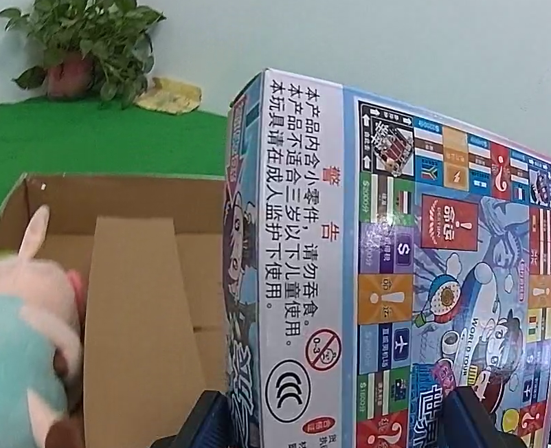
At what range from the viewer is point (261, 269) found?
89 millimetres

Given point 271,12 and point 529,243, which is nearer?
point 529,243

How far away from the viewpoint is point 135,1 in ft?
3.870

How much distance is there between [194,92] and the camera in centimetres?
126.7

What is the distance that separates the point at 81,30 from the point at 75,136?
0.387 metres

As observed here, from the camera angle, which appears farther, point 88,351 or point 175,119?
point 175,119

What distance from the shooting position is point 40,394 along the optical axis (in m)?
0.218

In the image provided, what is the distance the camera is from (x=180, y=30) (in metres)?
1.202

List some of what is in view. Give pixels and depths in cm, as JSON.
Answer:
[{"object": "colourful board game box", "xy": [393, 290], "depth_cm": 10.2}, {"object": "open cardboard carton", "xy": [15, 219], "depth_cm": 44.5}]

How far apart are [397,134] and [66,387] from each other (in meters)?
0.284

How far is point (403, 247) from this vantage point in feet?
0.341

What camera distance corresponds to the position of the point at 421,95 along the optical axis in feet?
3.393

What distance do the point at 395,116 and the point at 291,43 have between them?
111.2cm

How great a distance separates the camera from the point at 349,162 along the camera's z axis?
0.100 meters

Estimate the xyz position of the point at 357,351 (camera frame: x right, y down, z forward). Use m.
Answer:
(0.019, 0.030, 0.096)

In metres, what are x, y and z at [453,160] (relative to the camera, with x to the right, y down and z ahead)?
(0.051, -0.020, 0.114)

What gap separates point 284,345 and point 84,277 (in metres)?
0.438

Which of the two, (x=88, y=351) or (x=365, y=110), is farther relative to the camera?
(x=88, y=351)
